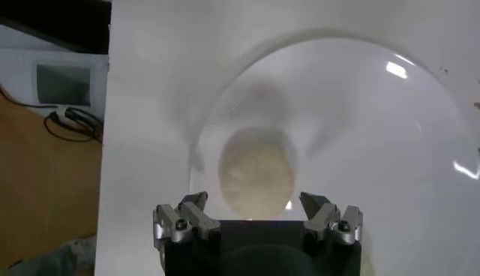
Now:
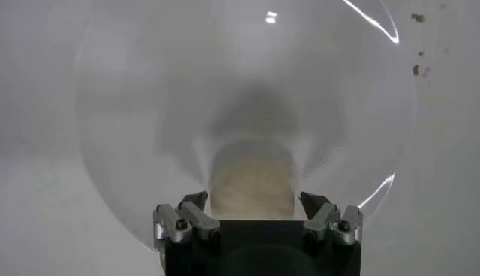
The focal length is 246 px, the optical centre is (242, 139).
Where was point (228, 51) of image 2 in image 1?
[313, 136]
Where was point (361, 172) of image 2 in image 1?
[428, 245]
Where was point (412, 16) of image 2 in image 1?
[476, 105]
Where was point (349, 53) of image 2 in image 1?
[418, 139]
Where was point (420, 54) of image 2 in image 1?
out of view
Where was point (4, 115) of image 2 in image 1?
[128, 186]
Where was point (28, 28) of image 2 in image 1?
[151, 116]
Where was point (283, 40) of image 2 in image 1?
[361, 127]
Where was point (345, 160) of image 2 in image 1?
[413, 233]
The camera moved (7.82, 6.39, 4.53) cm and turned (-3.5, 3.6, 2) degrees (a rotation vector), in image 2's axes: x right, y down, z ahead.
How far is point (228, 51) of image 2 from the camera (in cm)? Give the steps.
Match in image 1: (313, 136)
Lens distortion: small
With the camera's turn undone = (313, 136) rotated by (3.5, -3.6, -2) degrees = (296, 119)
Parallax in x = 296 - 228 = 68 px
Pixels from centre = 296 - 242 = 54 px
Depth = (focal length * move right - pixels from centre * move ahead) / parallax = (246 * 7.82 - 54 * 4.53) / 68 = (1923.72 - 244.62) / 68 = 1679.1 / 68 = 24.7 cm
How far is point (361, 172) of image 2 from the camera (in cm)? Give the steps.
Match in image 1: (428, 245)
Lens distortion: small
With the camera's turn undone = (428, 245) rotated by (3.5, -3.6, -2) degrees = (404, 218)
Parallax in y = 218 - 172 = 46 px
Pixels from centre = 218 - 139 = 79 px
Depth = (focal length * move down - pixels from centre * move ahead) / parallax = (246 * 6.39 - 79 * 4.53) / 46 = (1571.94 - 357.87) / 46 = 1214.07 / 46 = 26.4 cm
